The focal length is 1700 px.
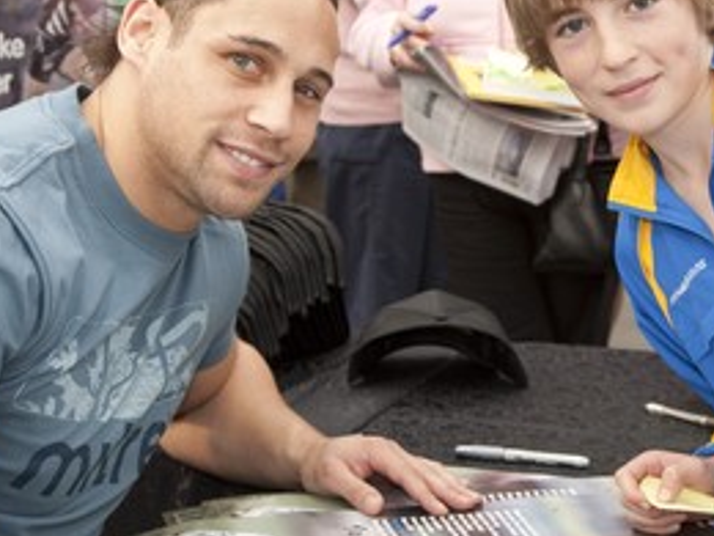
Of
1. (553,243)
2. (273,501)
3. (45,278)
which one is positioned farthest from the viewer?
(553,243)

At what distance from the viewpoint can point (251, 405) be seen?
1671mm

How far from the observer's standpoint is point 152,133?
4.52 feet

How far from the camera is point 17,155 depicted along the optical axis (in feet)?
4.41

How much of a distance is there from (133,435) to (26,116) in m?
0.28

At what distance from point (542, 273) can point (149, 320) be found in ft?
5.03

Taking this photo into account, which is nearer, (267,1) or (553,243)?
(267,1)

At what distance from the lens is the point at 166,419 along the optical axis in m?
1.51

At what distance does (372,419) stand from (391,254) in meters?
1.36

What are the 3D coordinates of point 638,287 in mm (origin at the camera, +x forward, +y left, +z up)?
(1618, -269, -19)

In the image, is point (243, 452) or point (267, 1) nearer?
point (267, 1)

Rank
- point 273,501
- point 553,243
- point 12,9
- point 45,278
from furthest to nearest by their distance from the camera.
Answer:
point 12,9 → point 553,243 → point 273,501 → point 45,278

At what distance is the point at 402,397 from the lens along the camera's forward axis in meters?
1.94

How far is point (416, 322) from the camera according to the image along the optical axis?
1955 mm

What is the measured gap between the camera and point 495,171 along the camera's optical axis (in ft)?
9.12

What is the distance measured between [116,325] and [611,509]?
447 millimetres

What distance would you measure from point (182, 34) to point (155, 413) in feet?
1.05

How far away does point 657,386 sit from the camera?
6.54 feet

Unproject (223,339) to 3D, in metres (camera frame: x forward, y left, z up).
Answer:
(1.67, 0.13, -0.07)

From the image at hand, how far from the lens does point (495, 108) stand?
276 cm

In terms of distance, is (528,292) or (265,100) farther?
(528,292)

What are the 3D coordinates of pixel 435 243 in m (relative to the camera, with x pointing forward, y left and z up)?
(3.22, -0.15, 0.05)

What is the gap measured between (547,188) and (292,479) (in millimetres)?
1233
